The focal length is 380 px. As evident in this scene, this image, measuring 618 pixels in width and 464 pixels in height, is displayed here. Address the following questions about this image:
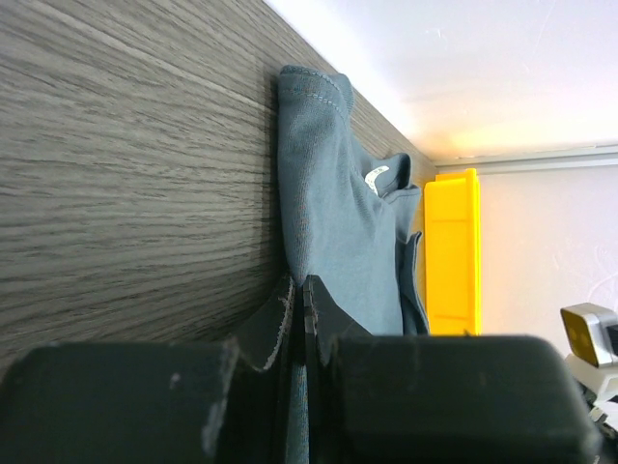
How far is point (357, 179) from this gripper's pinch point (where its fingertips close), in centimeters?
8.0

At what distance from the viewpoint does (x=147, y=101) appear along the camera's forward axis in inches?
3.57

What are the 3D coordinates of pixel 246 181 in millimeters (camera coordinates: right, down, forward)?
(-21, -18, 128)

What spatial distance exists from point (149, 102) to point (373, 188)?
177 mm

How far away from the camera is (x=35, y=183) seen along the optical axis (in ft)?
0.22

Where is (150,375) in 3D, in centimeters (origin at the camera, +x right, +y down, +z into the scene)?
(-1.3, 1.2, 3.1)

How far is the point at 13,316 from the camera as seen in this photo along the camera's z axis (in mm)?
64

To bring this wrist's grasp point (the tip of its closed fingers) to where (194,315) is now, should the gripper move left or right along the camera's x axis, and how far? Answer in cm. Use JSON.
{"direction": "left", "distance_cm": 2.9}

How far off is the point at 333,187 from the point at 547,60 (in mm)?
186

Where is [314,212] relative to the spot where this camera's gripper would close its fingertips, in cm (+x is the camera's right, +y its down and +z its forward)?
(0.5, -2.7, 0.4)

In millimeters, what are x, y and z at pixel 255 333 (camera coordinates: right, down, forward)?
(-12, 23, 86)

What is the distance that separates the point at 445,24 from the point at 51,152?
194mm

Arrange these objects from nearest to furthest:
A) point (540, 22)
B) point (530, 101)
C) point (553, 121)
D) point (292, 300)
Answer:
point (292, 300) → point (540, 22) → point (530, 101) → point (553, 121)

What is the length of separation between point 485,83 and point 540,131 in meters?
0.24

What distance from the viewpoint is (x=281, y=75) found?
14.4 cm

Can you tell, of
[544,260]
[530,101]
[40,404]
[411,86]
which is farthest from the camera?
[544,260]

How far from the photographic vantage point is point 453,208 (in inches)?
18.80

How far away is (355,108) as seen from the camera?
0.24 meters

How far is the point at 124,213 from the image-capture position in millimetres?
84

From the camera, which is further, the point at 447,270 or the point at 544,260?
the point at 544,260

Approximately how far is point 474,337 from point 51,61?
8.4 centimetres

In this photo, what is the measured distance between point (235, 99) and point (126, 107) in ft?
0.14

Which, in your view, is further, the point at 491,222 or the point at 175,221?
the point at 491,222

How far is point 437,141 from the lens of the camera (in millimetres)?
492

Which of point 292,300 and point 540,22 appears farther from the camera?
point 540,22

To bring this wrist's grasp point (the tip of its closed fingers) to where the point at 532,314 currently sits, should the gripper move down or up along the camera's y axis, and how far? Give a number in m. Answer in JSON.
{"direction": "down", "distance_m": 0.123}

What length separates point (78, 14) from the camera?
0.248 ft
